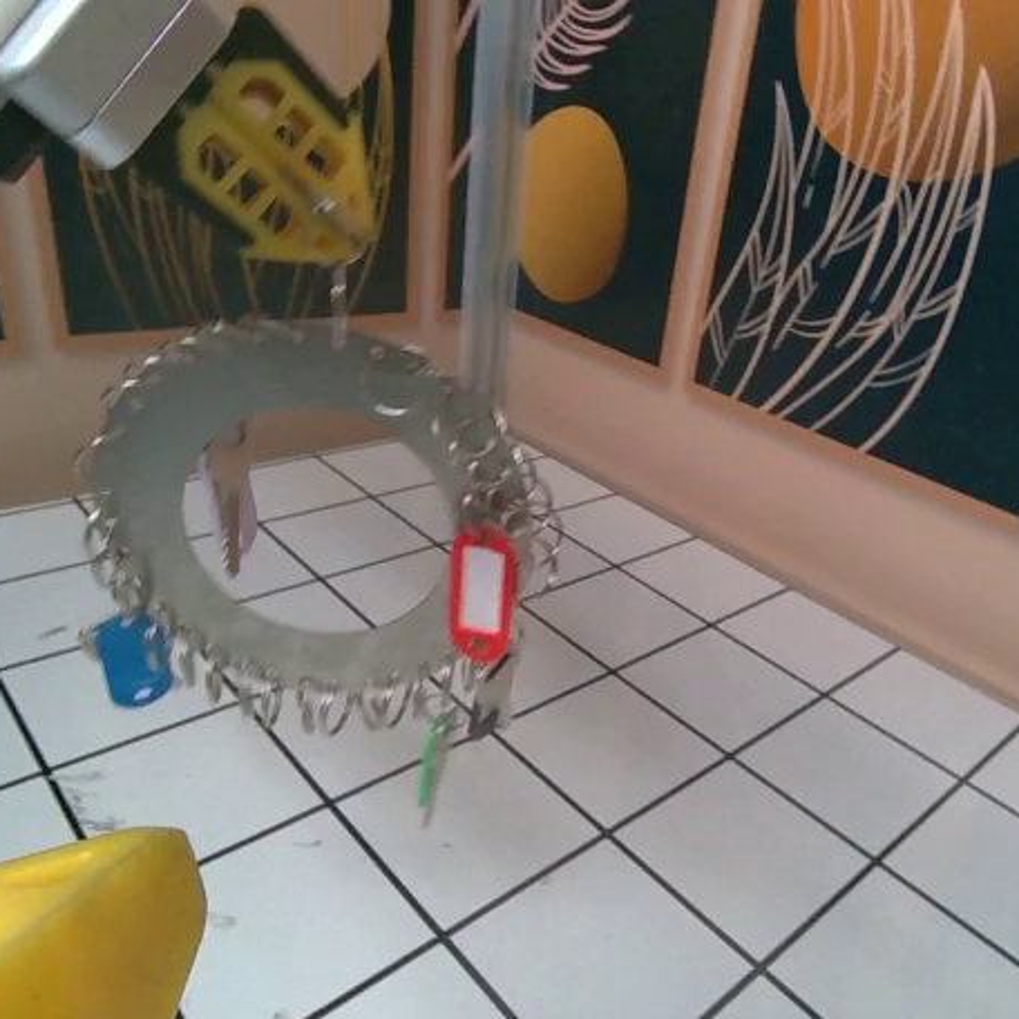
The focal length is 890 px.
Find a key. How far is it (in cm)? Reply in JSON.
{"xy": [224, 459], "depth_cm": 28.6}
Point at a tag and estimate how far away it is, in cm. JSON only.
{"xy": [483, 559], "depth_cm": 28.3}
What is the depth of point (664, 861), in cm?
43.9
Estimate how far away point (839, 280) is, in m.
0.66
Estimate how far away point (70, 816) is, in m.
0.41
